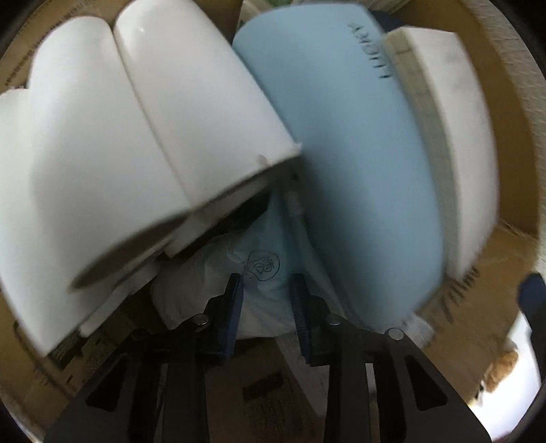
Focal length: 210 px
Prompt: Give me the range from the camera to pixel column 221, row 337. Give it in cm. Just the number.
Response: 6.7

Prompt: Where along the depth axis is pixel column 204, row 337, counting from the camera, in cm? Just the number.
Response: 6.7

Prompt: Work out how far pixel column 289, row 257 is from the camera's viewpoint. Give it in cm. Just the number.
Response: 11.2

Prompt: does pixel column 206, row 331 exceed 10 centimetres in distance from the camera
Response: No.

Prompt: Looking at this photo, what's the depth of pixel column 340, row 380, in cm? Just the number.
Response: 4.6

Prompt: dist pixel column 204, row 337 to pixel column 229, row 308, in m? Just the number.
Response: 0.020

